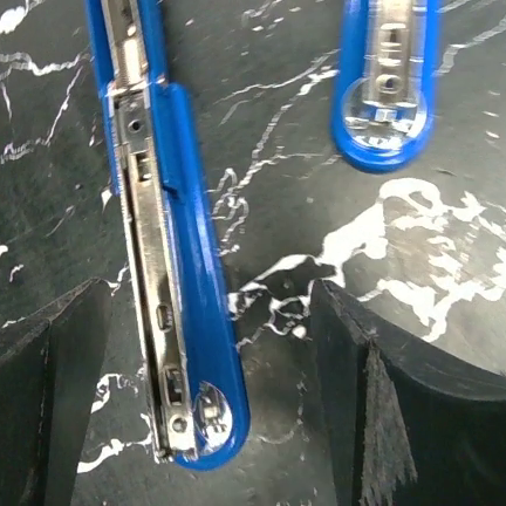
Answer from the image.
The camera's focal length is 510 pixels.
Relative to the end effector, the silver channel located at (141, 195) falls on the left.
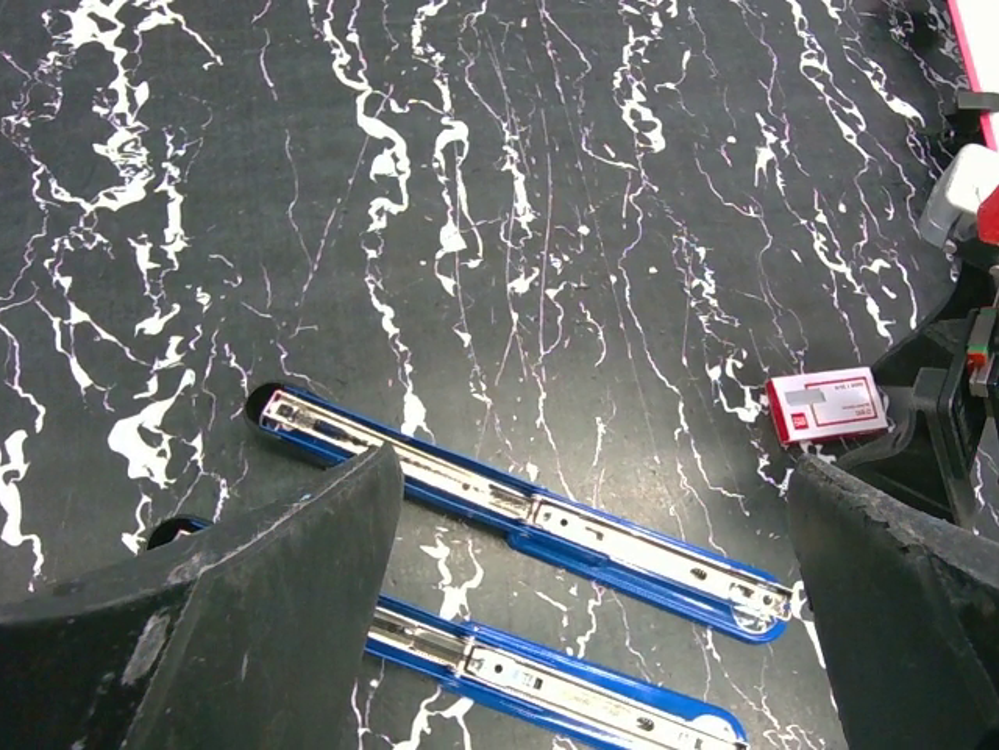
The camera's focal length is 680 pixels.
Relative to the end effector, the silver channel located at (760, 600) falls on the right.
